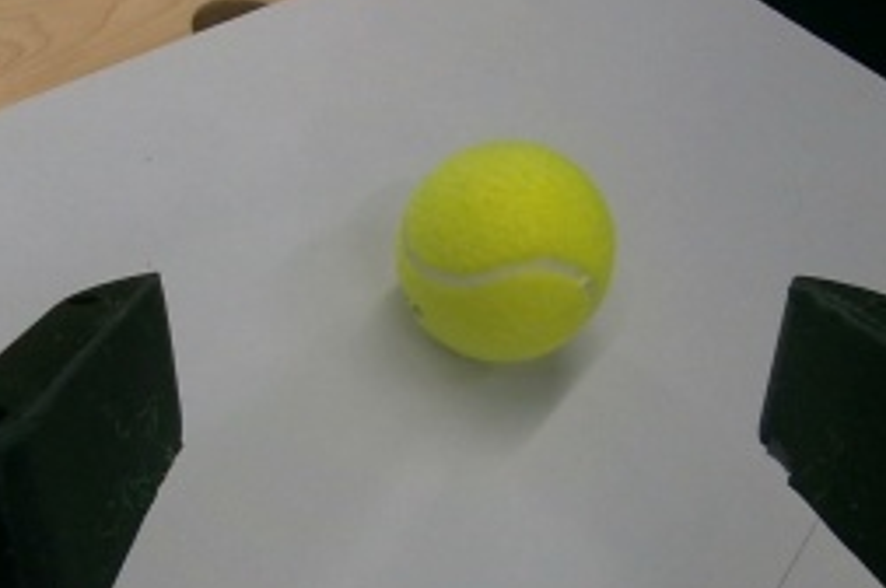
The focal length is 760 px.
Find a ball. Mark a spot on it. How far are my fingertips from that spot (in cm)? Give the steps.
Where the fingertips would meet: at (456, 352), depth ≈ 10.8 cm
Ball: at (506, 250), depth ≈ 20.4 cm
Ahead = object depth - fingertip depth = 20.4 - 10.8 = 9.6 cm
Right of the fingertips ≈ 1.7 cm
Down from the fingertips ≈ -3.2 cm
Straight-line distance = sqrt(ahead^2 + right^2 + down^2) = sqrt(9.6^2 + 1.7^2 + (-3.2)^2) = 10.3 cm
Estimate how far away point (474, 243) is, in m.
0.206
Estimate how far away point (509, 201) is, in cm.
20.5
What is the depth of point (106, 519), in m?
0.084
